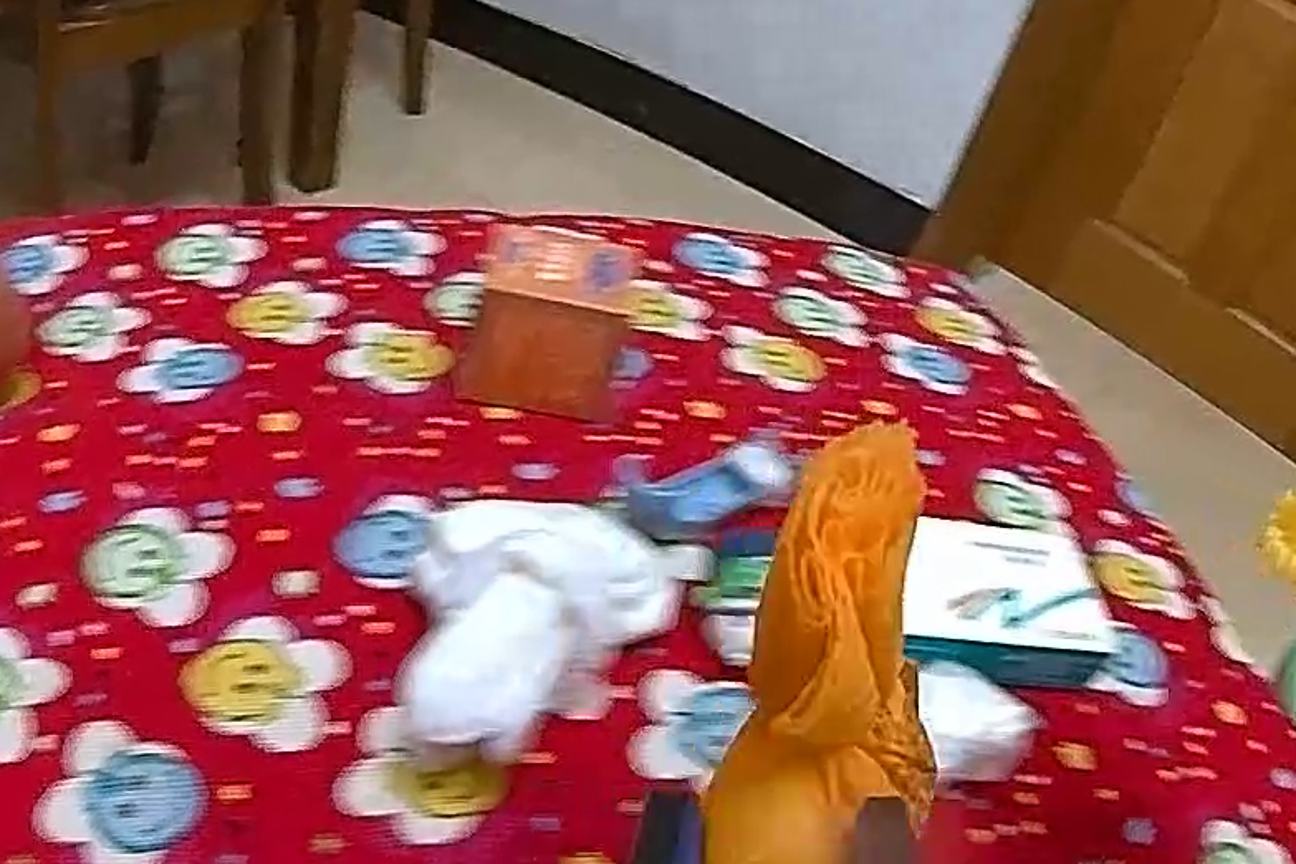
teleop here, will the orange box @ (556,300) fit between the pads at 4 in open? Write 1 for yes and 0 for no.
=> 1
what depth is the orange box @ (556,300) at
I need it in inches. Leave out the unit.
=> 11.5
